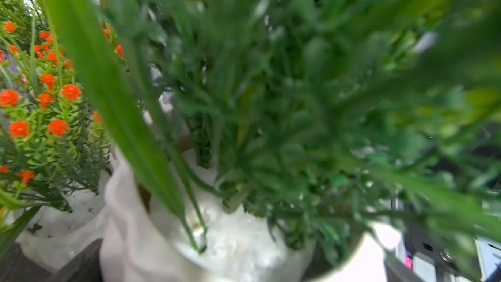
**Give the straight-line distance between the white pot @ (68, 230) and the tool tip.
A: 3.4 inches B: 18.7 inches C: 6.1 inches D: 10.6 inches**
C

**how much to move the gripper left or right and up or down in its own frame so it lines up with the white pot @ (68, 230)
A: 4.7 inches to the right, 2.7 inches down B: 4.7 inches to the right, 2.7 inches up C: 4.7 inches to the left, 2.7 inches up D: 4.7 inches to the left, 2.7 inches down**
D

